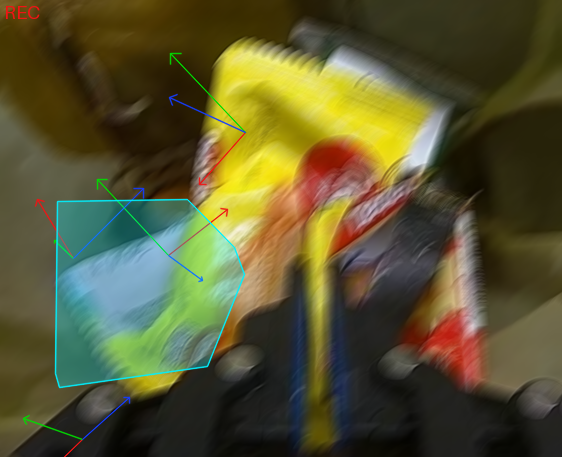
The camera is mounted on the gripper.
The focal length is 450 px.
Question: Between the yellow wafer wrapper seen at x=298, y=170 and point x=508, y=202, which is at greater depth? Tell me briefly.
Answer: Point x=508, y=202 is the farther one.

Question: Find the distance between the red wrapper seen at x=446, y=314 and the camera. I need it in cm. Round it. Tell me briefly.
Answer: Roughly 11cm.

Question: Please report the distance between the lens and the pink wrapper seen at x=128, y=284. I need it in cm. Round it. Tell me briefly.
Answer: 13cm from the camera.

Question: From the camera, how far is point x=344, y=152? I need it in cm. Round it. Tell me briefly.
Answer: Maybe 12cm.

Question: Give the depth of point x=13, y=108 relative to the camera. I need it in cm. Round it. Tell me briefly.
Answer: 10cm.

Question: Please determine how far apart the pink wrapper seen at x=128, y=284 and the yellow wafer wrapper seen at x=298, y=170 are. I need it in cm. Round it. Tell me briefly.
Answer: 6cm or so.

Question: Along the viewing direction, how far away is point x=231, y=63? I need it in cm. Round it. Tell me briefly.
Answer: 12cm from the camera.

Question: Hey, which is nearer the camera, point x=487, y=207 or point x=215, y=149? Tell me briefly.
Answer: Closer: point x=215, y=149

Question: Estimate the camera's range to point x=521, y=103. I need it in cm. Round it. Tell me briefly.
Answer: 14cm, roughly.

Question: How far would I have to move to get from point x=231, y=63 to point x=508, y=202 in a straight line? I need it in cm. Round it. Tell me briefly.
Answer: 13cm

